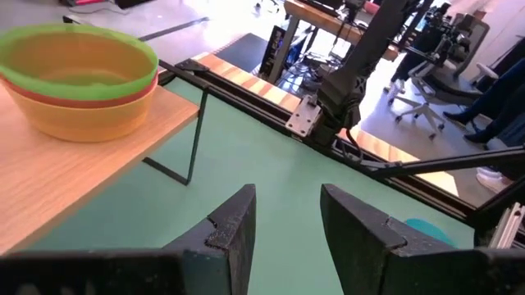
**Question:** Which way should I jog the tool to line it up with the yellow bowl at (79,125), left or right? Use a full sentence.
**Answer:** With the gripper as reference, the yellow bowl at (79,125) sits to the left.

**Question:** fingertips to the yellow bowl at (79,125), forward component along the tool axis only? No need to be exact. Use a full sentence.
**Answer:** Ignoring sideways offset, the yellow bowl at (79,125) is ahead of the fingertips along the gripper's pointing direction by 5 inches.

